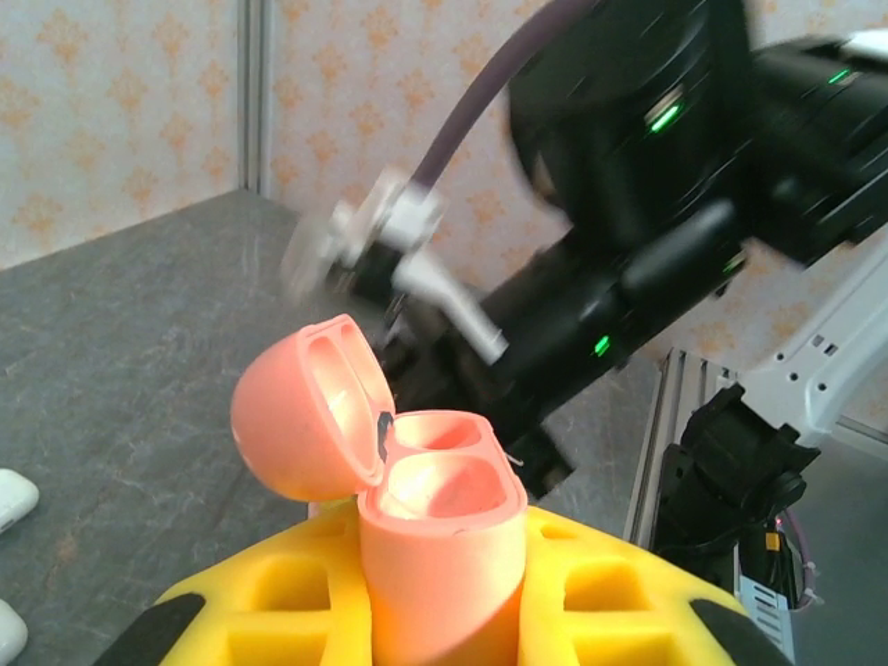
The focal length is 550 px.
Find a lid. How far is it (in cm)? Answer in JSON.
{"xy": [299, 416], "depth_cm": 5.8}
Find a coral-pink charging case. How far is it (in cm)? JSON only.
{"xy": [423, 521], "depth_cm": 6.2}
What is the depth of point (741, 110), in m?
0.176
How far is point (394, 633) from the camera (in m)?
0.063
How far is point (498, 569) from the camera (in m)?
0.062
